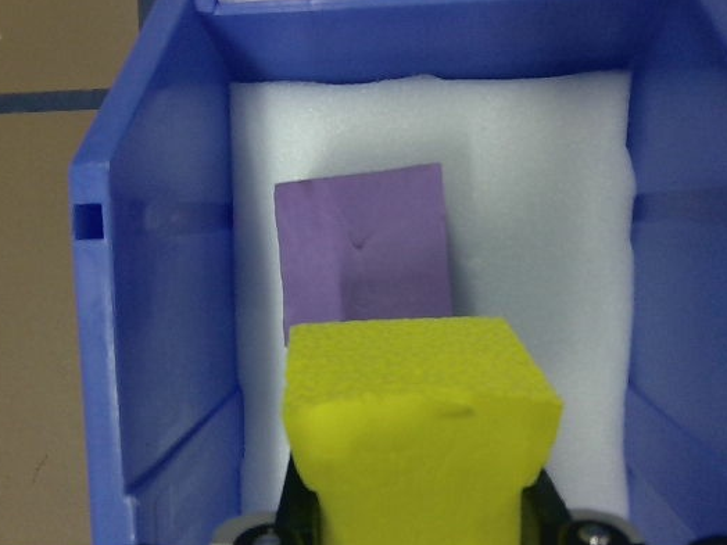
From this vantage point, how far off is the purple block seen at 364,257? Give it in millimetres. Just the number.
222

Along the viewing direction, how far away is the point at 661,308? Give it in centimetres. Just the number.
24.4

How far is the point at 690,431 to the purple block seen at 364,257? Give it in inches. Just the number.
5.0

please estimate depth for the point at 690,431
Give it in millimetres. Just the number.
220

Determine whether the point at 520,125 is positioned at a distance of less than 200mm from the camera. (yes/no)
No.

